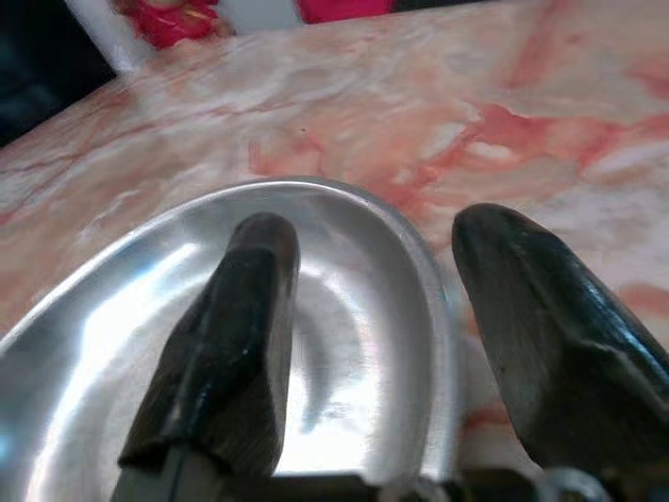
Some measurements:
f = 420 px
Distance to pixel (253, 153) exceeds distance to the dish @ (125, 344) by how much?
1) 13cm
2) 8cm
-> 1) 13cm
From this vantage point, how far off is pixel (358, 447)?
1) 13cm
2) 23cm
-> 1) 13cm
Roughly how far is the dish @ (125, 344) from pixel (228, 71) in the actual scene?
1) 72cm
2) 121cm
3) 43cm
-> 3) 43cm
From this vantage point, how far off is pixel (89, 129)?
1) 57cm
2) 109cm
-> 1) 57cm
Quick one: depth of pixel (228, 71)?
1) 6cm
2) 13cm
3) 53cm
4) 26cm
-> 3) 53cm
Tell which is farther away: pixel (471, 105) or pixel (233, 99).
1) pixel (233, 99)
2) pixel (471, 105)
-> 1) pixel (233, 99)
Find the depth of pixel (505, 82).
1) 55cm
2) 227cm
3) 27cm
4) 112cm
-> 3) 27cm
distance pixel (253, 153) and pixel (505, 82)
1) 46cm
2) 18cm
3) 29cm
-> 2) 18cm
